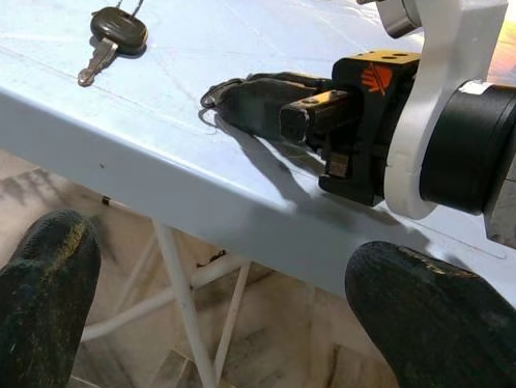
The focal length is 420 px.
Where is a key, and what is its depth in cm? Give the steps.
Position in the image: (118, 31)
Edges: (94, 13), (126, 54)
Span in the image = sqrt((126 - 94)**2 + (54 - 13)**2) = 52 px
Physical span ~ 3.1 cm
Distance = focal length * physical span / span in the image = 420 * 3.1 / 52 = 25.0 cm
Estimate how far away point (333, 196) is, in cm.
21.1
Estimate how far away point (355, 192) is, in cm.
17.5
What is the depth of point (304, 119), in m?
0.145
